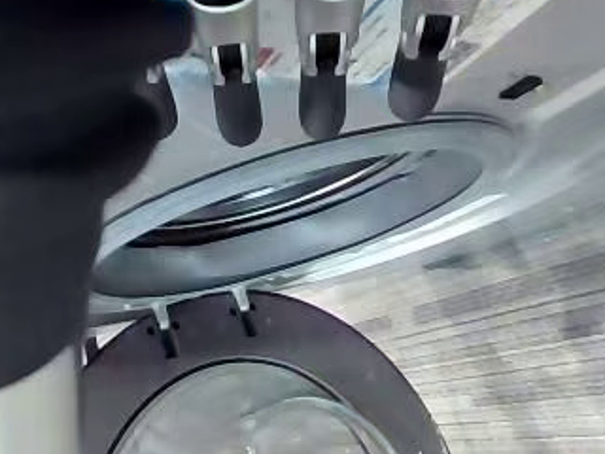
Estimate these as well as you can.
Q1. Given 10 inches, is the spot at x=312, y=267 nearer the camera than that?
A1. No.

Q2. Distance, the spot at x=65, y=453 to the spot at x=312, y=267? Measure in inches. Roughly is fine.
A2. 19 inches.

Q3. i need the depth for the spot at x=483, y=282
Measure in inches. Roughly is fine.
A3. 30 inches.

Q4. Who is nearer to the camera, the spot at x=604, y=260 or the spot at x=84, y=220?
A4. The spot at x=84, y=220.

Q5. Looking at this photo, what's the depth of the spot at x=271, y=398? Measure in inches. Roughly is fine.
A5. 21 inches.

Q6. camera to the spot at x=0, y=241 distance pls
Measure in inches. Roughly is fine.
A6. 2 inches.

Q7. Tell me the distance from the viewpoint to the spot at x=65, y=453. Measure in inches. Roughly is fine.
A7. 3 inches.

